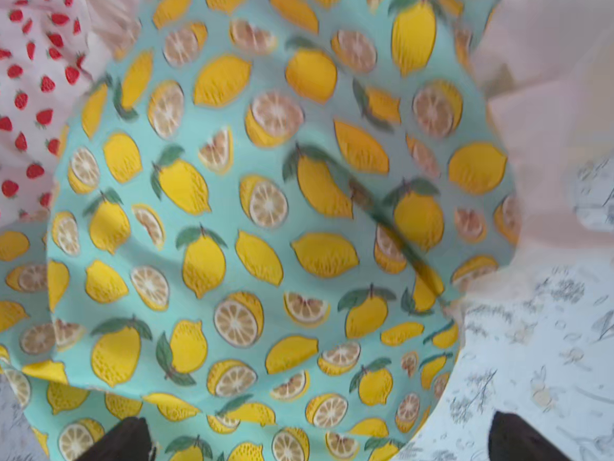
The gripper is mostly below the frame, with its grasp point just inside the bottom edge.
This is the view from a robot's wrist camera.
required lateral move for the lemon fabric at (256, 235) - Left
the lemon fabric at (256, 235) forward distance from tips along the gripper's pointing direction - 0.059 m
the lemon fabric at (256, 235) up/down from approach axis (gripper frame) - 0.029 m up
